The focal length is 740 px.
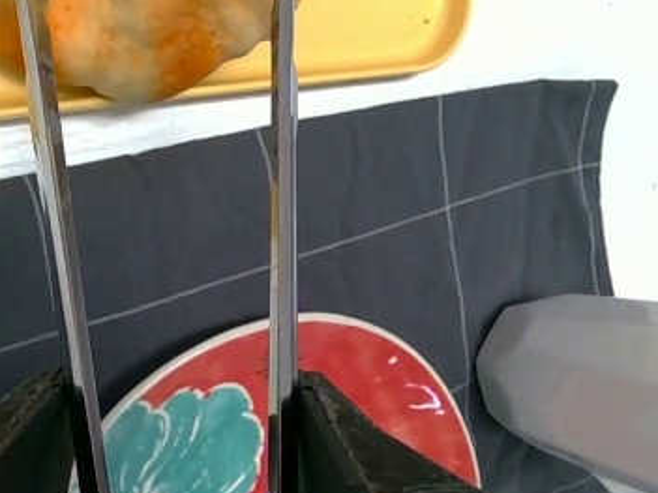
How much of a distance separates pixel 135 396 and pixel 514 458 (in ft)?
0.776

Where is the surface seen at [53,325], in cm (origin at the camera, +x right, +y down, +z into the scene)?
(-9.8, 2.8, 25.0)

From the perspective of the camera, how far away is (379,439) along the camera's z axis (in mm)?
104

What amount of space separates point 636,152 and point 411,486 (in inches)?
16.02

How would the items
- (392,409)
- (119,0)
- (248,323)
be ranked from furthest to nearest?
(392,409) > (248,323) > (119,0)

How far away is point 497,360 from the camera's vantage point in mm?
370

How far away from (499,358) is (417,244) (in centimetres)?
7.1

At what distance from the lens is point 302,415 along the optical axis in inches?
4.94

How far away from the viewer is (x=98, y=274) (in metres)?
0.259

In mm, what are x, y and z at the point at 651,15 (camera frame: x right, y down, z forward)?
(177, -127, 453)

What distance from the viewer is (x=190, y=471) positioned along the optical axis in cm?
27.6

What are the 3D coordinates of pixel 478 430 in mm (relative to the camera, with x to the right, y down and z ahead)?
(76, 94, 386)

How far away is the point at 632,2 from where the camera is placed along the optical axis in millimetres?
441

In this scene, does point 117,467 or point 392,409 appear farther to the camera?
point 392,409

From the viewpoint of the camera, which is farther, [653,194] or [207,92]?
[653,194]

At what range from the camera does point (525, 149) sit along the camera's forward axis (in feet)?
1.284

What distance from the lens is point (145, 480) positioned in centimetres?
26.2

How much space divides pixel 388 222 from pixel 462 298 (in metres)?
0.060

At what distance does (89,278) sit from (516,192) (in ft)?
0.740

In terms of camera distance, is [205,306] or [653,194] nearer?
[205,306]

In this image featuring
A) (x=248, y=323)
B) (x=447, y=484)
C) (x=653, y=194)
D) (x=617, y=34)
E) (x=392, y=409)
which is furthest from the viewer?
(x=653, y=194)

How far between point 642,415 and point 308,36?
200 mm

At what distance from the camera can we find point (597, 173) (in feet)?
1.394
